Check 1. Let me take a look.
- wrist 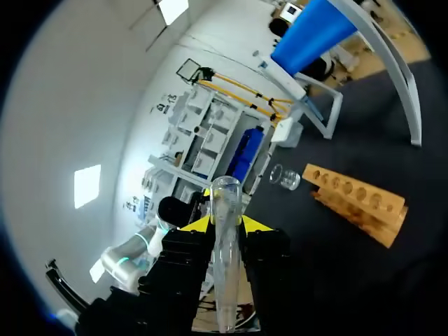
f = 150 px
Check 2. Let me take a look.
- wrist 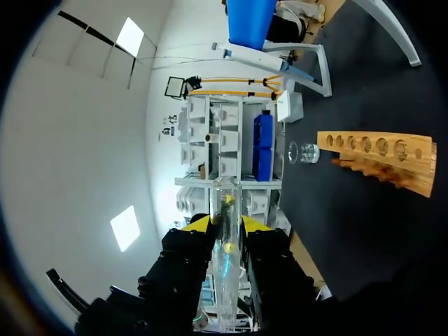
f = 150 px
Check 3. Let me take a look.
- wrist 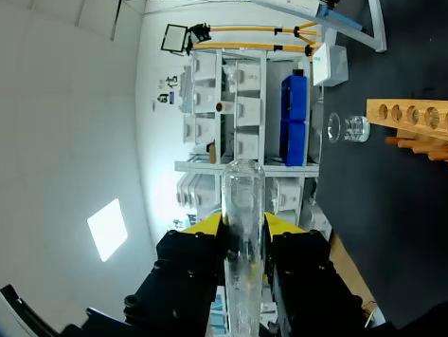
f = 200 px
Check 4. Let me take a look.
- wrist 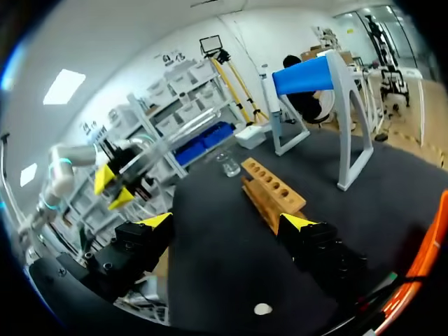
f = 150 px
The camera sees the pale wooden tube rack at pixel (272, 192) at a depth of 0.3m.
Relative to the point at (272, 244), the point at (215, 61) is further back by 1.3m.
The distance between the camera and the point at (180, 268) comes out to 0.3m.
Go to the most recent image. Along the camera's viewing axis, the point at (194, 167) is 2.3m out.
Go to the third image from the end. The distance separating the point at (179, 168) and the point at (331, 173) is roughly 2.4m.
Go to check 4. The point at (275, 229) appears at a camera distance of 0.3m.
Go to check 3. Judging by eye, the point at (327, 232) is 2.0m from the camera.
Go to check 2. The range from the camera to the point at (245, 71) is 2.1m.
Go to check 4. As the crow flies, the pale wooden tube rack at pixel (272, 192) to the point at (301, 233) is 0.2m.
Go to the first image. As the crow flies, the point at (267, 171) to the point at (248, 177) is 1.5m.
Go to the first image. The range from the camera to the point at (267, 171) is 0.7m.
